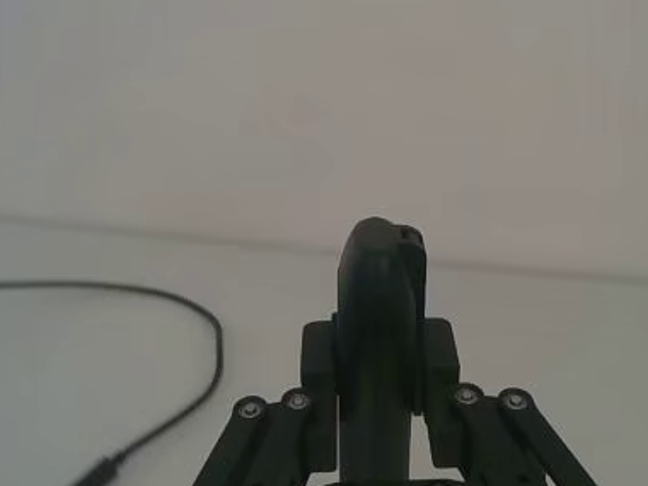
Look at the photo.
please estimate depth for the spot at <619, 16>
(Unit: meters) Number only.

0.435

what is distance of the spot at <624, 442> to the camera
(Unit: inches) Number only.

13.2

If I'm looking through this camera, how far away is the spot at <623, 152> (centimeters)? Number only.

47.9

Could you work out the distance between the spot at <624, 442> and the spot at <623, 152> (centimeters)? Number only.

23.0

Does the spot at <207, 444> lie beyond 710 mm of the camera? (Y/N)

N.

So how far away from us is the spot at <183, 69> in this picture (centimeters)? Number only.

53.7

